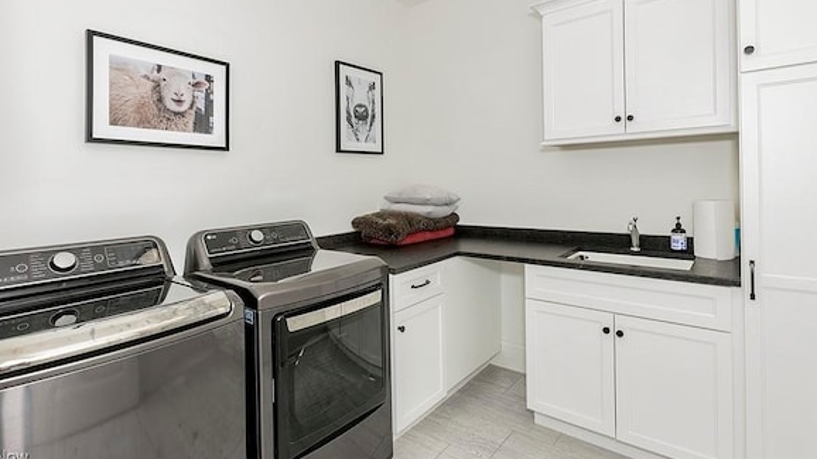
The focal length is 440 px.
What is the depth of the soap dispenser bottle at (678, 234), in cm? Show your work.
Endpoints: (678, 216), (678, 251)
True size: about 17.8 cm
Apparent size = 251 - 216 = 35 px
Depth = focal length * true size / apparent size = 440 * 17.8 / 35 = 223.8 cm
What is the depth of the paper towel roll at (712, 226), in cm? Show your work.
Endpoints: (714, 199), (714, 260)
True size: about 27.6 cm
Apparent size = 260 - 199 = 61 px
Depth = focal length * true size / apparent size = 440 * 27.6 / 61 = 199.1 cm
